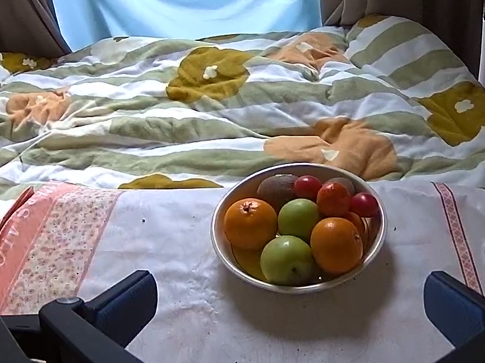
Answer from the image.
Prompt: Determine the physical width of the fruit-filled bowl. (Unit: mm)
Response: 197 mm

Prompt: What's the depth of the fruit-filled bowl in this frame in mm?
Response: 447 mm

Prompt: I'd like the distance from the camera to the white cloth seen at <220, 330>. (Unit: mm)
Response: 406 mm

